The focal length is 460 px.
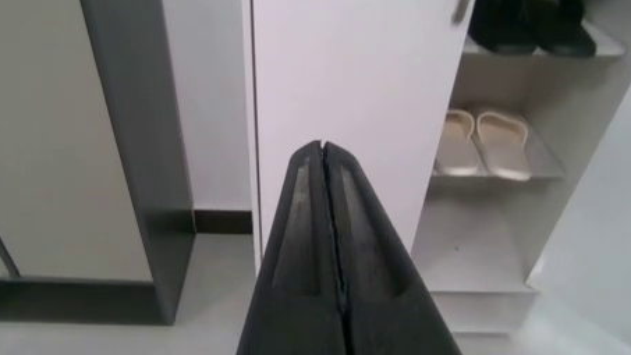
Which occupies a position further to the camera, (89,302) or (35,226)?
(89,302)

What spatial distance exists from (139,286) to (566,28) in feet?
2.79

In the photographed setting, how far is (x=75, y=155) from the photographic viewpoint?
66.7 cm

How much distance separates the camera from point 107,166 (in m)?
0.68

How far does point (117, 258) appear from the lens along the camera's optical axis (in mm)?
812

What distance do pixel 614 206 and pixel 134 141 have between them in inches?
28.92

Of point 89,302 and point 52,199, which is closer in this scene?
point 52,199

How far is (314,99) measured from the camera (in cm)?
62.3

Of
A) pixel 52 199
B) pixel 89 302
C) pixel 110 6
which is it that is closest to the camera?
pixel 110 6

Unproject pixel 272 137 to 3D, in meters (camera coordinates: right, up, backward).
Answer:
(-0.064, 0.058, -0.658)

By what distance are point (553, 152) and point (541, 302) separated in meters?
0.38

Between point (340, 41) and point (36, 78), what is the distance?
39.7cm

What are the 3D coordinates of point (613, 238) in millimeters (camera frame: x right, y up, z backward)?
(460, -95, -759)

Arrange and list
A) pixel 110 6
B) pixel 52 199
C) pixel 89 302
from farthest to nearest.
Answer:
pixel 89 302
pixel 52 199
pixel 110 6

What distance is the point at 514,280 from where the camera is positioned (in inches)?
36.75

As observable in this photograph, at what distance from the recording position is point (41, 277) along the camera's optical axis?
84.7cm

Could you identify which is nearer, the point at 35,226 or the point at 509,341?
the point at 35,226

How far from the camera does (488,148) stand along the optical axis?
840 millimetres

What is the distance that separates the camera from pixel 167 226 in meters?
0.90

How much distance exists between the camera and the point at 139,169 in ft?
2.39

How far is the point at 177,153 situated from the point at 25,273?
1.185ft

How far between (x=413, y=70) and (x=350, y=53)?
8.5 centimetres

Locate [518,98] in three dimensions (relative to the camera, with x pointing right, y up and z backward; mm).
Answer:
(406, 161, -974)
